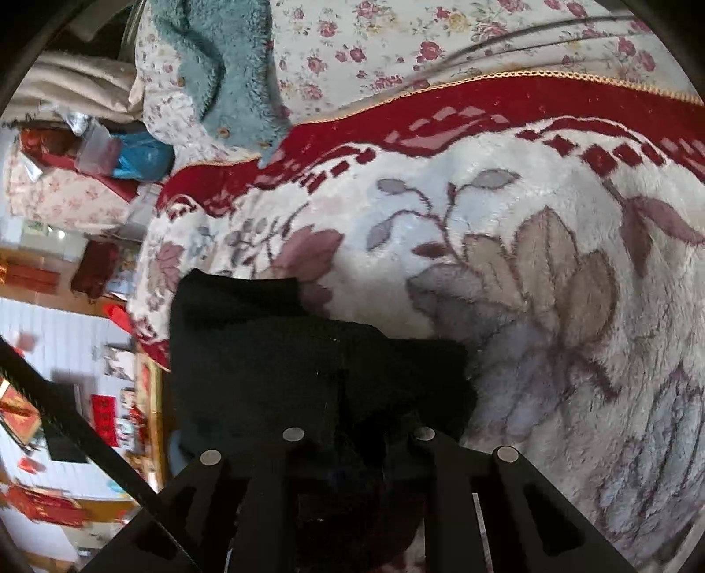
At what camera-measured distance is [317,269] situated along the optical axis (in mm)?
229

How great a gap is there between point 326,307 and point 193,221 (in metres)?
0.50

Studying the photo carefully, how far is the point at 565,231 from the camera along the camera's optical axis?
0.11m

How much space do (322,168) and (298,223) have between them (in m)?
0.07

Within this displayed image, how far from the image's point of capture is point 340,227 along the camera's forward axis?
0.22 m

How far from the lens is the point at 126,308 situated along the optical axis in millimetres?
1174

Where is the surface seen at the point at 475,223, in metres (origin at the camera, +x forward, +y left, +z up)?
(0.144, -0.071, 0.053)

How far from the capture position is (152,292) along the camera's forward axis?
519 mm

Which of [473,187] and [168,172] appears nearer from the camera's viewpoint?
[473,187]

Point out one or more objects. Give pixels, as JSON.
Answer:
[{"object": "blue bag", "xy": [141, 154]}, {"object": "pants", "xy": [282, 366]}, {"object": "floral sheet", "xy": [396, 39]}, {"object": "teal fleece garment", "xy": [229, 66]}]

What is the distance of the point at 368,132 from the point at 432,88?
9.4 centimetres

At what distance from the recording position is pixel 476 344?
131mm

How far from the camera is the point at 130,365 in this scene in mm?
1456

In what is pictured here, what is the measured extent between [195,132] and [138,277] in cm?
43.0

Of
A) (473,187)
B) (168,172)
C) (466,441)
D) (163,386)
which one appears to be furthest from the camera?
(168,172)

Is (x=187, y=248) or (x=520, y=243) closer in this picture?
(x=520, y=243)

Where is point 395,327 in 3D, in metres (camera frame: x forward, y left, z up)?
(0.172, -0.025, -0.009)

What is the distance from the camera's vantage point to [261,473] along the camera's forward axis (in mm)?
63
